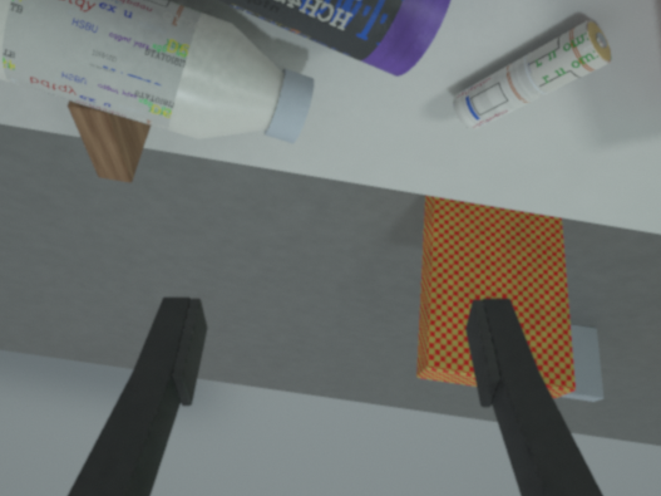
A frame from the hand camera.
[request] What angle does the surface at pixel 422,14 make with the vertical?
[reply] approx. 48°
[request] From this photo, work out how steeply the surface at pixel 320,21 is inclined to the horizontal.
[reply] approx. 1°
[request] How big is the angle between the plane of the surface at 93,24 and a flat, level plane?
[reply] approx. 66°
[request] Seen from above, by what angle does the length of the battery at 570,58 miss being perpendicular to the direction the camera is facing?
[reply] approx. 51°
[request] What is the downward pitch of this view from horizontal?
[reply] approx. 24°
